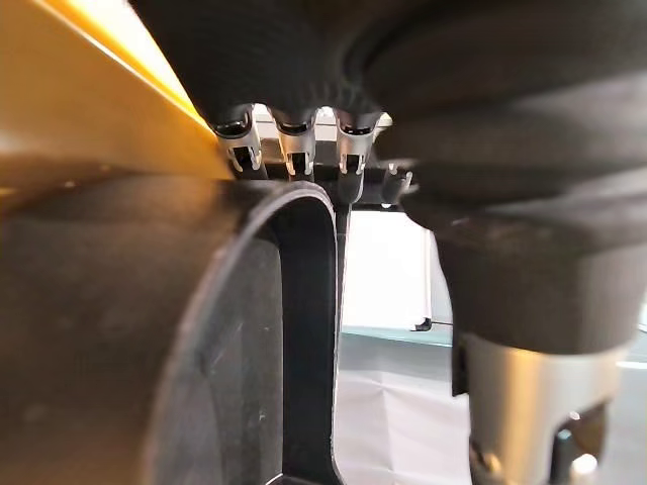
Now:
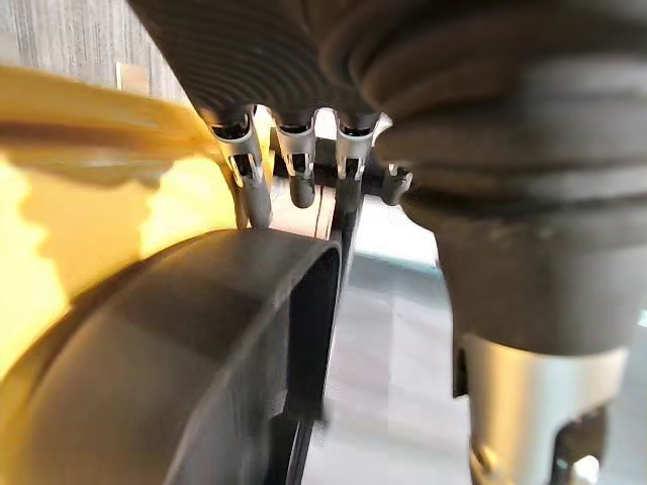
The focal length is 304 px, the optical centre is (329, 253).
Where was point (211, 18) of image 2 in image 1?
on the gripper
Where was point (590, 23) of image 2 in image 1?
on the gripper
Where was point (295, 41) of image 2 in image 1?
on the gripper
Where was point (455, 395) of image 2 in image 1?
on the gripper
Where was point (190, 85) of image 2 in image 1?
on the gripper
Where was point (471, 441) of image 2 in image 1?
on the gripper
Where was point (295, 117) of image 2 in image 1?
on the gripper
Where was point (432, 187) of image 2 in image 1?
on the gripper
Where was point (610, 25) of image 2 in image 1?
on the gripper
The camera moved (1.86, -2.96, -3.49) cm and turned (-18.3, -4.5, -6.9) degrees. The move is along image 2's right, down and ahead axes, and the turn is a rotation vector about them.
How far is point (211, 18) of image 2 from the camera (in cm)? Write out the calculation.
Same point in image 1: it moves with the camera, so can't triangulate
Depth by eye: about 6.2 cm
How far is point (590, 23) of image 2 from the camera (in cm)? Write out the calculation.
Same point in image 1: it moves with the camera, so can't triangulate
Depth by eye: about 3.7 cm
